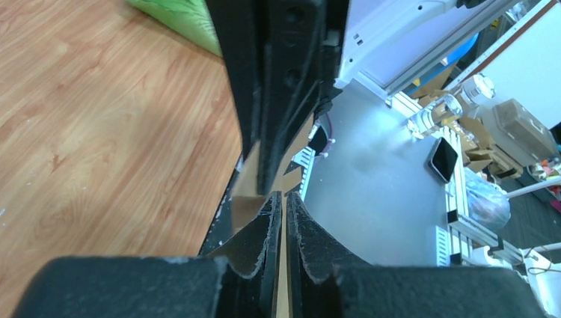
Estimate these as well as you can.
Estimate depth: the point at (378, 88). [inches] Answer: 33 inches.
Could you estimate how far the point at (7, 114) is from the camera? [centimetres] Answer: 39 centimetres.
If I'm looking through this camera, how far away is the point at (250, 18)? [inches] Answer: 5 inches.
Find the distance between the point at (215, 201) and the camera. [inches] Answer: 19 inches.
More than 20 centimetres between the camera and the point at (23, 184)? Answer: Yep.
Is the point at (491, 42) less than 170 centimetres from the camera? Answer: Nope.
